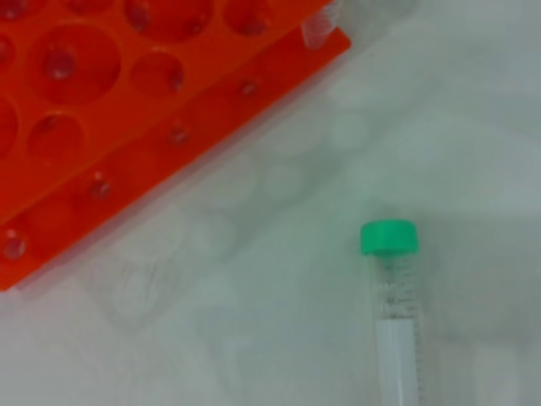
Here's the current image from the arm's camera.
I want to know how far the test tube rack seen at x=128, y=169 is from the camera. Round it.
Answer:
Approximately 18 cm.
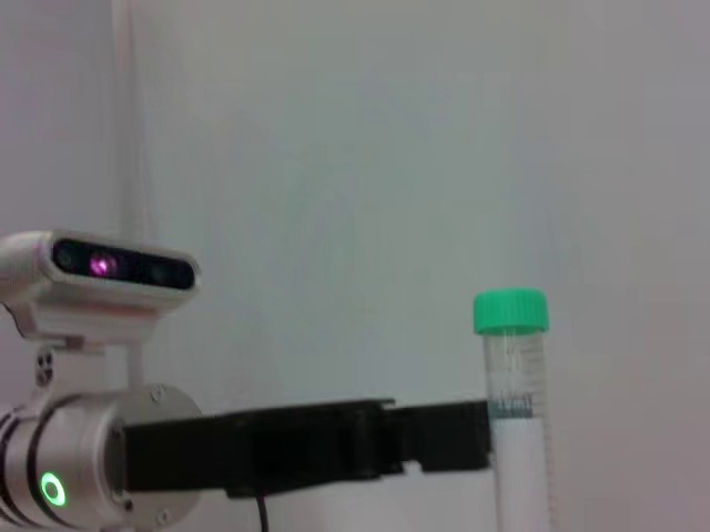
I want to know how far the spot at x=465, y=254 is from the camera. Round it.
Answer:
Approximately 59 cm.
